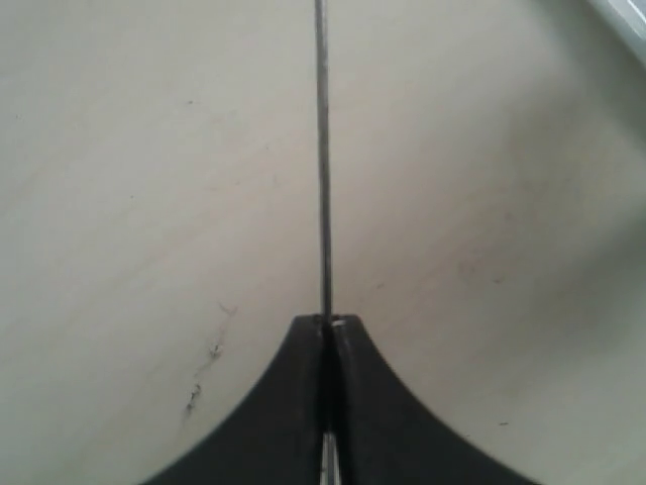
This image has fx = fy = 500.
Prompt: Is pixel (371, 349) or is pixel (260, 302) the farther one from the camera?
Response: Pixel (260, 302)

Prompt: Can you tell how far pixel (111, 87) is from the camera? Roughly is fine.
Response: 26 centimeters

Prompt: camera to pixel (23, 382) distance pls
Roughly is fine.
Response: 26 centimeters

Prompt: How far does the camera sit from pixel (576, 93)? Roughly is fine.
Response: 24 centimeters

